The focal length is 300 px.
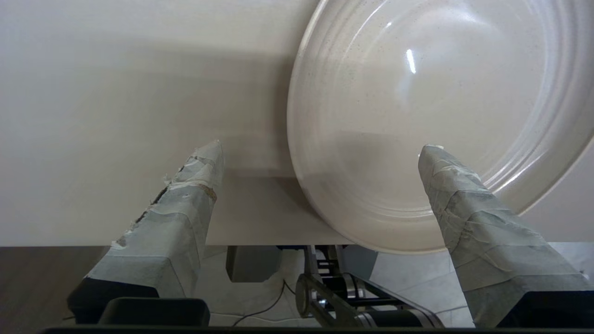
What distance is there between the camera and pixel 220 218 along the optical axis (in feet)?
0.675

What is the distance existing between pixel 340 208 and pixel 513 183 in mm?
133

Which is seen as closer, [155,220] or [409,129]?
[155,220]

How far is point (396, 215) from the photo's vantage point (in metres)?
0.214

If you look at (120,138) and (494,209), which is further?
(120,138)

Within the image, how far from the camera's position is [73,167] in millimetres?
171

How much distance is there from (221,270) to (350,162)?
133.3 cm

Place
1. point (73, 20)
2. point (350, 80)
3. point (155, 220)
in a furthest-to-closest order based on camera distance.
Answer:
1. point (350, 80)
2. point (73, 20)
3. point (155, 220)

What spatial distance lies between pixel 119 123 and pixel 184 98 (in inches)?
1.50

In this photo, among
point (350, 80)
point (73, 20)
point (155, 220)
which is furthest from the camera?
point (350, 80)

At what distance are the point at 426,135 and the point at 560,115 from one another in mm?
95

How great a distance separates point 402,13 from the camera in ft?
0.560

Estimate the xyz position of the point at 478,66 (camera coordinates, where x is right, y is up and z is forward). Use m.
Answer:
(0.117, 0.068, 0.194)

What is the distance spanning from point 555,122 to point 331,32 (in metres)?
0.173

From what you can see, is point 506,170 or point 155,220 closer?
point 155,220

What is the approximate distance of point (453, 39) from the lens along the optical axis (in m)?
0.183

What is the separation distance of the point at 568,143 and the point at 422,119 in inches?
4.18

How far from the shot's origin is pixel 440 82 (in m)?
0.194

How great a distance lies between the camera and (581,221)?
28.8 centimetres

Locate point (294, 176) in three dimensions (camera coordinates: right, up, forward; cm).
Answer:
(-0.2, -0.4, 20.4)

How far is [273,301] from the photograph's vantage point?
1556 millimetres

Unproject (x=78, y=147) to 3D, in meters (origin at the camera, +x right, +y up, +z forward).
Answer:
(-0.123, 0.014, 0.167)

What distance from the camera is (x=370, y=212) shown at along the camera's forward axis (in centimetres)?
20.5
